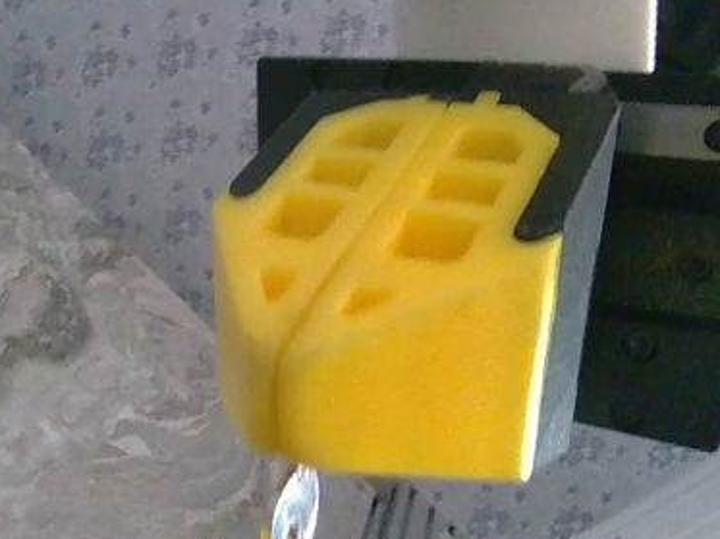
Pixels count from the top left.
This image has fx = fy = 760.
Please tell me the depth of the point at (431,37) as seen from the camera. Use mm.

Around 158 millimeters.

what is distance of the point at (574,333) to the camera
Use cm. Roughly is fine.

Around 12 centimeters.

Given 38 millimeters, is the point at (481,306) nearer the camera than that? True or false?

False.

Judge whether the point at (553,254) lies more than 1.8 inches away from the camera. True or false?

True.

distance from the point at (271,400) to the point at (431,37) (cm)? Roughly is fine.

Around 10 centimeters.

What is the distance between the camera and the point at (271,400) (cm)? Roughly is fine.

Around 9 centimeters.

